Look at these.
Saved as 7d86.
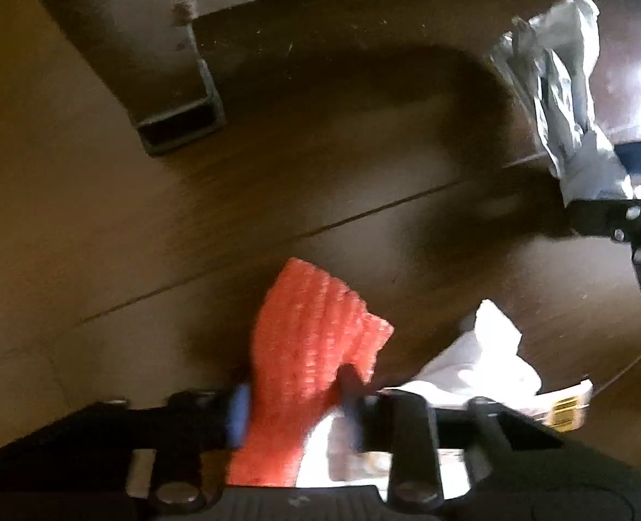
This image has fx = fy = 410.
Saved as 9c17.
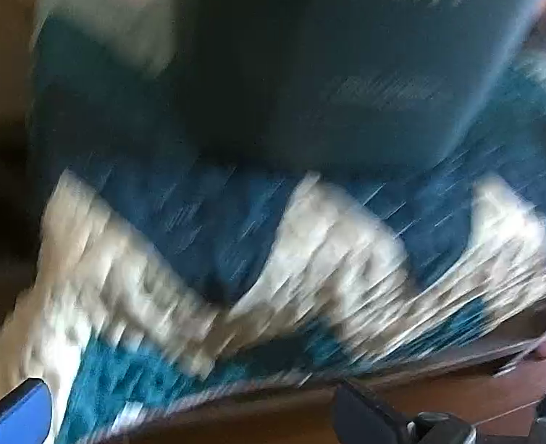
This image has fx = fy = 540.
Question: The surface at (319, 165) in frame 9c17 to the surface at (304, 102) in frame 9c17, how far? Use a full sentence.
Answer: The distance from the surface at (319, 165) in frame 9c17 to the surface at (304, 102) in frame 9c17 is 4.9cm.

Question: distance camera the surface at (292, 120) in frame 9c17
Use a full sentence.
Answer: The range from the camera to the surface at (292, 120) in frame 9c17 is 28.2cm.

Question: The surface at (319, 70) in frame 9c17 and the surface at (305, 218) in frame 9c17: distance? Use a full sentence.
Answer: The distance separating the surface at (319, 70) in frame 9c17 and the surface at (305, 218) in frame 9c17 is roughly 8.9cm.

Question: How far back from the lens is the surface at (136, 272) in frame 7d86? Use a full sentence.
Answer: Seen from the camera, the surface at (136, 272) in frame 7d86 lies at a depth of 15.5cm.

